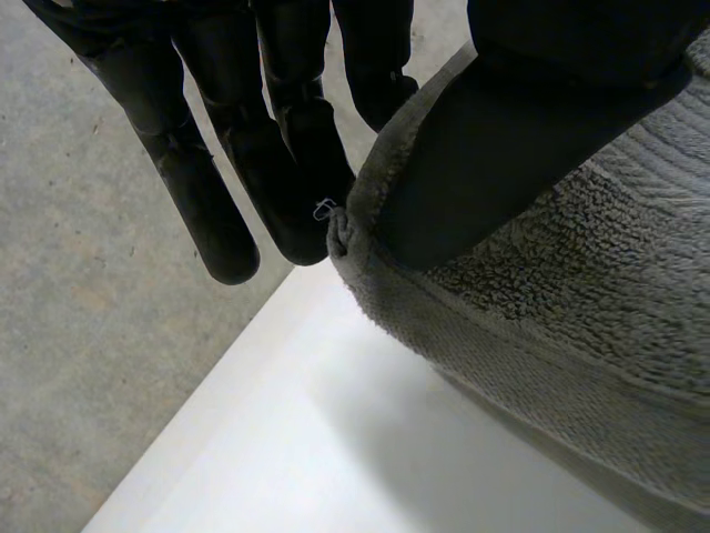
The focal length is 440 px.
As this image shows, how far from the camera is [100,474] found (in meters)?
0.509

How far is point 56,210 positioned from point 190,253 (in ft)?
0.475

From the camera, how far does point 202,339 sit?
54.0 centimetres

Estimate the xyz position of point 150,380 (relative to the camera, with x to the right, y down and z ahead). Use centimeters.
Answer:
(-24.8, 13.3, 52.2)

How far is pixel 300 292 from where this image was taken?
431 millimetres

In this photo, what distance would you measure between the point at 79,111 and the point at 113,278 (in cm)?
18.5

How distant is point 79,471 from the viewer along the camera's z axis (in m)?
0.499

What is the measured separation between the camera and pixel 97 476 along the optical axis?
506 mm

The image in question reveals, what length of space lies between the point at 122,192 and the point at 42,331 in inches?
6.91

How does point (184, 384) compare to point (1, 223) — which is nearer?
point (1, 223)

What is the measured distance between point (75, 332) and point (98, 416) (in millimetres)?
103

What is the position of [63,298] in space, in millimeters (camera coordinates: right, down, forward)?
(-324, 31, 479)

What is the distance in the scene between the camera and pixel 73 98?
0.466 metres

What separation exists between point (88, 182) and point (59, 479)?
1.112 ft

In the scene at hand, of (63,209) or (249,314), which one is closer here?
(63,209)

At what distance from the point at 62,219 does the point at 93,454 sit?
10.76 inches

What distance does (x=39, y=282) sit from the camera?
1.539 ft

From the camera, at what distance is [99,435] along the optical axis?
0.505 m

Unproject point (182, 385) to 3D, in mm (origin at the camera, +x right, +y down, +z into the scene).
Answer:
(-214, 143, 536)

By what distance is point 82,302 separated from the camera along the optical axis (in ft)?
1.596
